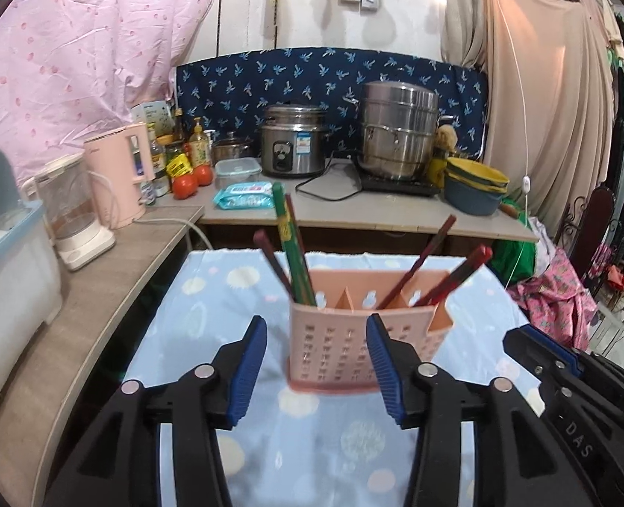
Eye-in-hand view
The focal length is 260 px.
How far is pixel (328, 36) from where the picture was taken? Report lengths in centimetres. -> Approximately 90.3 cm.
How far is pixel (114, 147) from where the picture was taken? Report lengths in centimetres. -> Approximately 45.5 cm.
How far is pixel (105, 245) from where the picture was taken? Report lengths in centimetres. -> Approximately 44.1 cm.
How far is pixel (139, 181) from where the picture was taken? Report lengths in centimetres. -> Approximately 54.2 cm.
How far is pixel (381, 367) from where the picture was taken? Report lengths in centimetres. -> Approximately 9.4 cm.
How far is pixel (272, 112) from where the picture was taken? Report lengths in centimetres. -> Approximately 80.4 cm.
